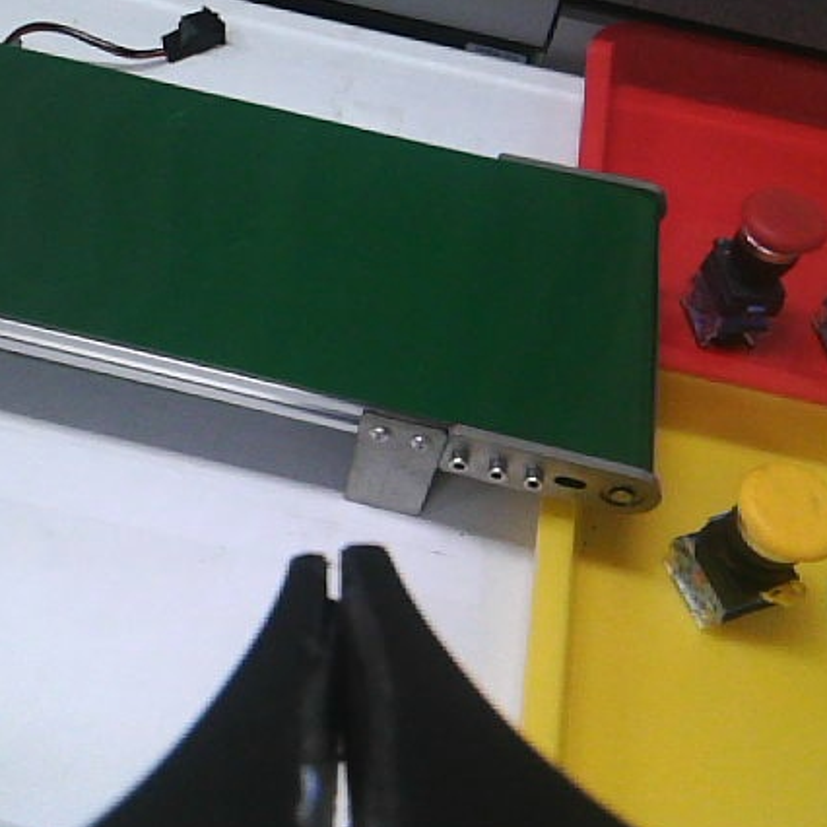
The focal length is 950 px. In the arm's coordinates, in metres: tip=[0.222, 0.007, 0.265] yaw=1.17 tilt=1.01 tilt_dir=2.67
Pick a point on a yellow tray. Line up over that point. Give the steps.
Yellow tray: at (740, 736)
Spot straight below the gripper: below the picture
Offset right in the picture ≈ 0.174 m
Offset up in the picture ≈ 0.062 m
Picture right, in the arm's axes = (cos(yaw), sin(yaw)) = (cos(1.17), sin(1.17)) = (0.390, 0.921)
Picture up, in the arm's axes = (-sin(yaw), cos(yaw)) = (-0.921, 0.390)
Move = offset right × picture right + offset up × picture up = 0.174 × (0.390, 0.921) + 0.062 × (-0.921, 0.390) = (0.011, 0.184) m
New position = tip + move = (0.222, 0.007) + (0.011, 0.184) = (0.233, 0.191) m
Length of the move = √(0.011² + 0.184²) = 0.184 m
Lined up before moving (within 0.02 m)? 0.184 ≥ 0.02, so no
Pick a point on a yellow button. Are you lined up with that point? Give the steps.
Yellow button: at (793, 521)
Spot straight below the gripper: below the picture
Offset right in the picture ≈ 0.174 m
Offset up in the picture ≈ 0.113 m
Picture right, in the arm's axes = (cos(yaw), sin(yaw)) = (cos(1.17), sin(1.17)) = (0.390, 0.921)
Picture up, in the arm's axes = (-sin(yaw), cos(yaw)) = (-0.921, 0.390)
Move = offset right × picture right + offset up × picture up = 0.174 × (0.390, 0.921) + 0.113 × (-0.921, 0.390) = (-0.036, 0.204) m
New position = tip + move = (0.222, 0.007) + (-0.036, 0.204) = (0.186, 0.211) m
Length of the move = √((-0.036)² + 0.204²) = 0.207 m
Lined up (within 0.02 m)? 0.207 ≥ 0.02, so no
